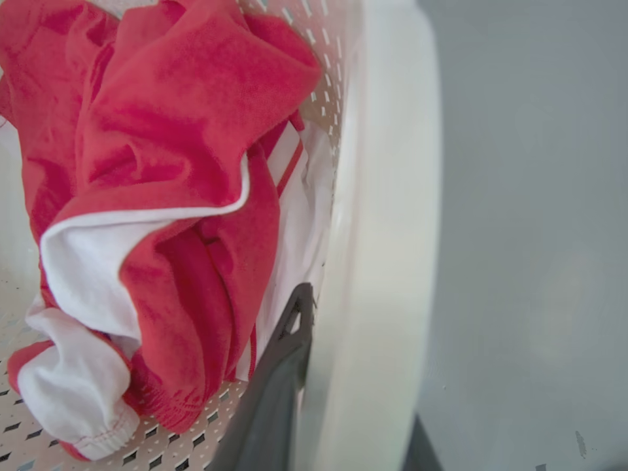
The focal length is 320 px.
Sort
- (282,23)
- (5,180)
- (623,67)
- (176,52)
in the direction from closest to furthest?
(176,52), (282,23), (623,67), (5,180)

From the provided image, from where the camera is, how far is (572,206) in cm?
16.5

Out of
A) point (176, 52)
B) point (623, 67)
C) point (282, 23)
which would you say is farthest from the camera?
point (623, 67)

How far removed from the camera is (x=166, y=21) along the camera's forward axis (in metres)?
0.121

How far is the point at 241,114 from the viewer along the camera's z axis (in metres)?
0.105

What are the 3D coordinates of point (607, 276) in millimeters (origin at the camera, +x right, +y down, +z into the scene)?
(156, 21, 163)

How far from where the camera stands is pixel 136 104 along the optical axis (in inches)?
4.10

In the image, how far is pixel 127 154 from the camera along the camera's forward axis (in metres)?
0.108

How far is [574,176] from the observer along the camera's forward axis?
16.4 centimetres

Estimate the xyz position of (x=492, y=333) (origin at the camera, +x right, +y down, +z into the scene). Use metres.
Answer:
(0.101, 0.056, 0.176)

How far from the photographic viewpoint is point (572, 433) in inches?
6.62

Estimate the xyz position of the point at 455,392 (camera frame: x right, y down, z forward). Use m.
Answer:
(0.084, 0.093, 0.182)

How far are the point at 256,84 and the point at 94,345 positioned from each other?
0.113m

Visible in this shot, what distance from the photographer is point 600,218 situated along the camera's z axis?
0.163 meters

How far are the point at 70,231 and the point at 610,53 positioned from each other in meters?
0.248

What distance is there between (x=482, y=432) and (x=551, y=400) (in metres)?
0.043

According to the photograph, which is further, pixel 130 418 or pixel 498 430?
pixel 498 430

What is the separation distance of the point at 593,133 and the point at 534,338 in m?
0.112

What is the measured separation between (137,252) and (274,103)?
2.60 inches

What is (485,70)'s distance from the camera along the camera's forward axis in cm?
17.0

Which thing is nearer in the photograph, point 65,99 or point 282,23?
point 282,23

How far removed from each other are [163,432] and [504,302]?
7.48 inches

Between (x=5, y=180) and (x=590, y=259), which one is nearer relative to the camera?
(x=590, y=259)
